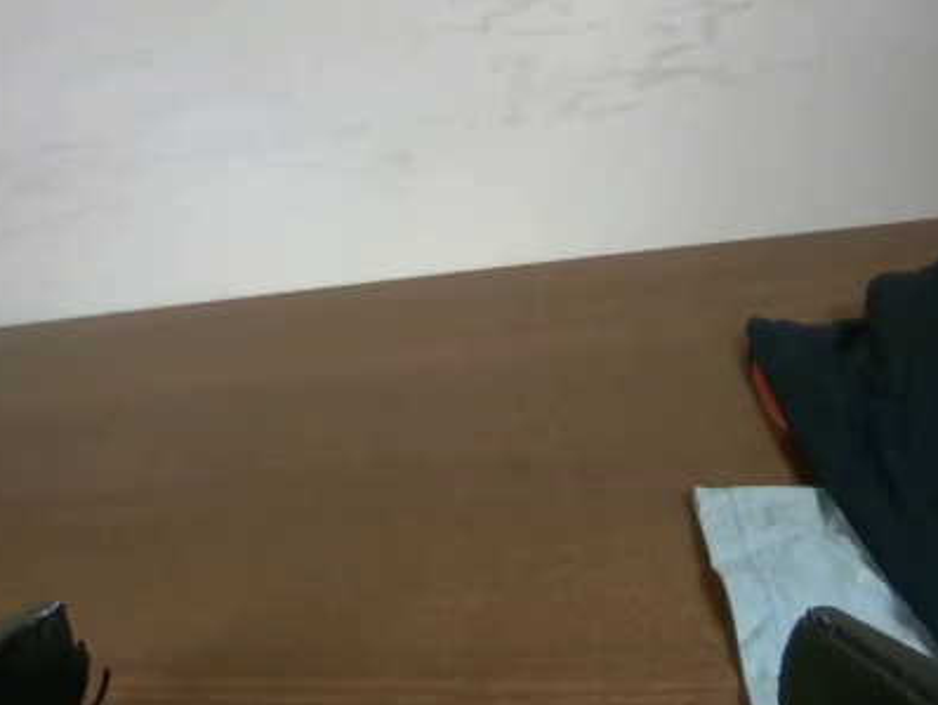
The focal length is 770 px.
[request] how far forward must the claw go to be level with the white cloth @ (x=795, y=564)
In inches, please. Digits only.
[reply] 6.7
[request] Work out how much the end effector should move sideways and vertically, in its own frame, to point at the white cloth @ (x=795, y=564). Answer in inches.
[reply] right: 5.7, down: 5.0
